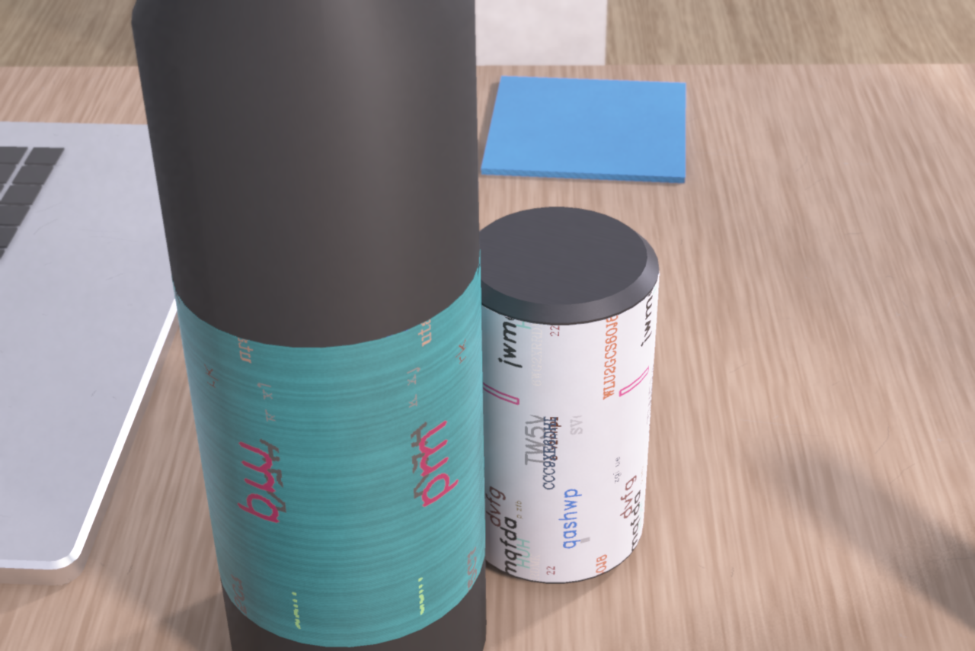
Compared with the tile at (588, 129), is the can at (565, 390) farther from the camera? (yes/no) no
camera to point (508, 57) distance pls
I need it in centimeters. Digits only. 218.8
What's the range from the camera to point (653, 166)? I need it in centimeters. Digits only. 77.9
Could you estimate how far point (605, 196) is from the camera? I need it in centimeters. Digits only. 76.3
